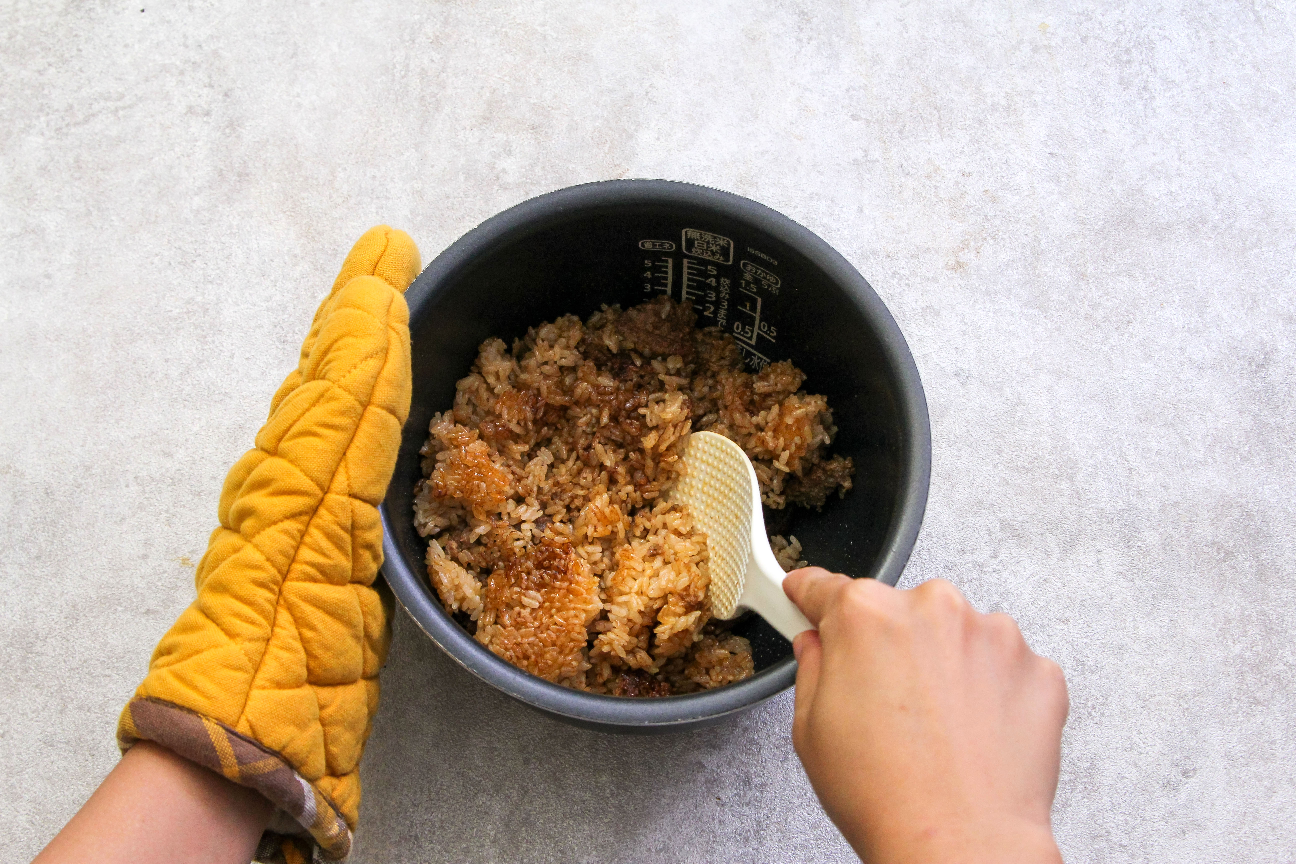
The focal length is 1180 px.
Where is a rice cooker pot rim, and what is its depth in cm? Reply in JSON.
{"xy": [780, 670], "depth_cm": 41.6}
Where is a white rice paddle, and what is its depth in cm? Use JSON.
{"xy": [736, 534], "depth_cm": 48.2}
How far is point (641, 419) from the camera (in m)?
0.524
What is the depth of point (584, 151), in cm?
63.5
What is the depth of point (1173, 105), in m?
0.656
